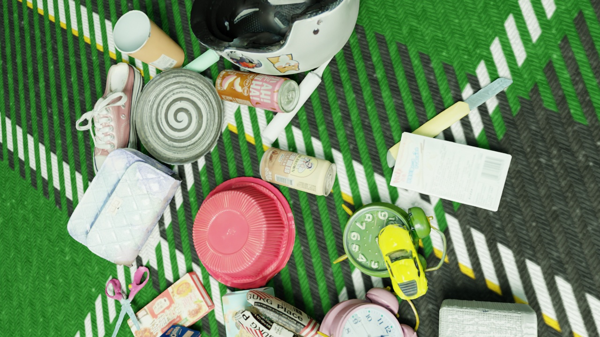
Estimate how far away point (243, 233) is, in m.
0.688
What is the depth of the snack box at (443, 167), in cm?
64.2
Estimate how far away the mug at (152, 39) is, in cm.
79.3
